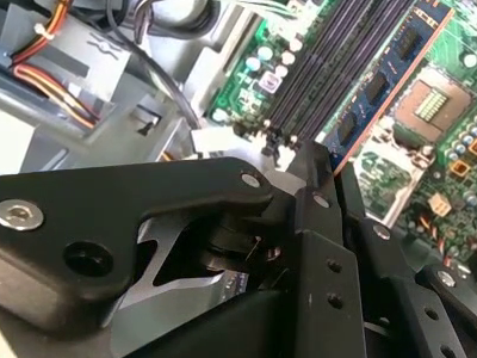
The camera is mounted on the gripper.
1. Considering only the ram and the processor socket, is the ram in the background or the foreground?
The foreground.
2. After spinning the image a half circle, would the processor socket lie right or left of centre?
Left.
